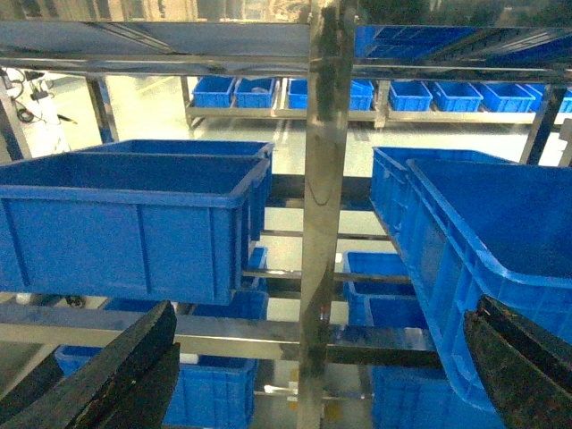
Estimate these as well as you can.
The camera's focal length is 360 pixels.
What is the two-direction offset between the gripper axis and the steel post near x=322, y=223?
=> 22 mm to the right; 126 mm down.
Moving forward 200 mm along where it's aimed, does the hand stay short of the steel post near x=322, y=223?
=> Yes.
